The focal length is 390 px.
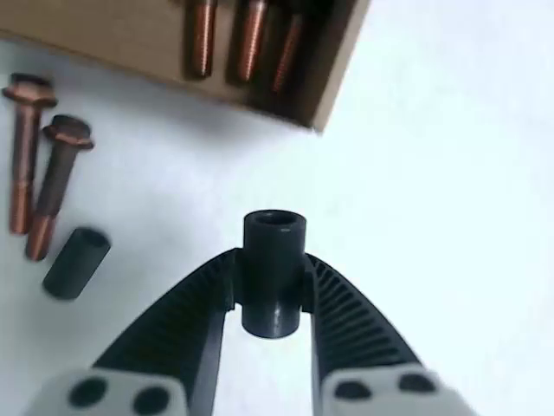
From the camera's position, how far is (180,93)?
174 millimetres

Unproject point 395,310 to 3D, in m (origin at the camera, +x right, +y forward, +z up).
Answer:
(0.057, 0.201, -0.053)

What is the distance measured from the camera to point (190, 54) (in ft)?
0.543

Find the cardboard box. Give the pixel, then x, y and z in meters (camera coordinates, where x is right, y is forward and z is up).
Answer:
(131, 35), at (-0.064, 0.163, 0.072)

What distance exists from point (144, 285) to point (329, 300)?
12.2 centimetres

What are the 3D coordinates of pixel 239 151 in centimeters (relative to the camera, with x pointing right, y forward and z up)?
(-2.1, 18.1, 2.6)

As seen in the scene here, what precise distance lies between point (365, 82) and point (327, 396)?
0.450ft

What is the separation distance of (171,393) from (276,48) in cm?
13.7

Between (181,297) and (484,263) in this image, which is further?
(484,263)

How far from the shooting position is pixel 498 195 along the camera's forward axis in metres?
0.186

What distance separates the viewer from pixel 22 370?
212 mm

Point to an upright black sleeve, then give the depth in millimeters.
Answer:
[274,232], 118 millimeters

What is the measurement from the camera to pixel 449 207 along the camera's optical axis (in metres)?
0.187

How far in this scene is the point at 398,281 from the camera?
0.197 m

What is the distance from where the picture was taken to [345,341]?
0.093m

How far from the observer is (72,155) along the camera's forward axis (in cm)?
17.3

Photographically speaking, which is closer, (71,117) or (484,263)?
(71,117)

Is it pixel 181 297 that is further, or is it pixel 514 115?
pixel 514 115
